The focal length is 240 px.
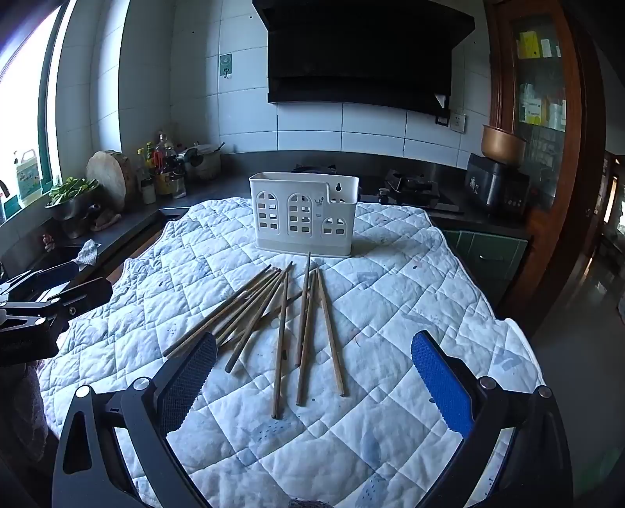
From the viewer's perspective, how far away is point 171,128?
104.9 cm

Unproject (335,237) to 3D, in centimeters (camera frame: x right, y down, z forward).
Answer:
(4.4, -5.2, 43.7)

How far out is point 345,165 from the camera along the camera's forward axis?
3.769ft

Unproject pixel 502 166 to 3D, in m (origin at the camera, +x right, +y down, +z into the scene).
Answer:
(0.748, -0.392, 0.660)

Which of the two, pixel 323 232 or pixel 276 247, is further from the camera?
pixel 276 247

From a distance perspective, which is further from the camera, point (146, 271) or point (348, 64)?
point (348, 64)

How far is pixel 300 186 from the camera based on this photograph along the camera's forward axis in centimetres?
39.0

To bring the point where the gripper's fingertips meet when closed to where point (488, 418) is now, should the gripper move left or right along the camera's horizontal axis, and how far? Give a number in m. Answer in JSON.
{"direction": "right", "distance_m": 0.051}

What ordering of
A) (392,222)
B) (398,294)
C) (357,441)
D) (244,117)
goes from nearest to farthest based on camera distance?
(357,441) < (398,294) < (392,222) < (244,117)

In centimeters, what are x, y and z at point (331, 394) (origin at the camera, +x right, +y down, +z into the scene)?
(2.1, 13.5, 22.8)

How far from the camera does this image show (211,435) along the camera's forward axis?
7.04 inches

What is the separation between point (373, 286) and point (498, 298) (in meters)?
0.934

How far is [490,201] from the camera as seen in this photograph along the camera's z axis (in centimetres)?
75.2

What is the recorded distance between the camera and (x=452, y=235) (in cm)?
75.4

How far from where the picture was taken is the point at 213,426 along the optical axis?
0.616 feet

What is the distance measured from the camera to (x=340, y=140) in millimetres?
1101

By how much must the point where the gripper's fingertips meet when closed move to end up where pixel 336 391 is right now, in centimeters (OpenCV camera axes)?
(2.5, 9.7, 10.2)

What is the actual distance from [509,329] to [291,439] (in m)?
0.331

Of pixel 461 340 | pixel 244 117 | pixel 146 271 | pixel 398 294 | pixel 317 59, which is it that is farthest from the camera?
pixel 244 117

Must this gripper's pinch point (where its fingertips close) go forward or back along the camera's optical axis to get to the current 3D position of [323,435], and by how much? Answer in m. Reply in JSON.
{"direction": "forward", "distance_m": 0.059}

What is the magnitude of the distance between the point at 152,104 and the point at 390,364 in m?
1.477

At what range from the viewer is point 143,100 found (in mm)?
767

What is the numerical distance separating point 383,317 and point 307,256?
195mm

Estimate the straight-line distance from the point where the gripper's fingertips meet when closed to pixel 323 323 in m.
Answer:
0.193

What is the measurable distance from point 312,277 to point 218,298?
0.511 feet

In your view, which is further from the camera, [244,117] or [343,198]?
[244,117]

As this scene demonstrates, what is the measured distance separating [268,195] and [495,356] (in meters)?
0.445
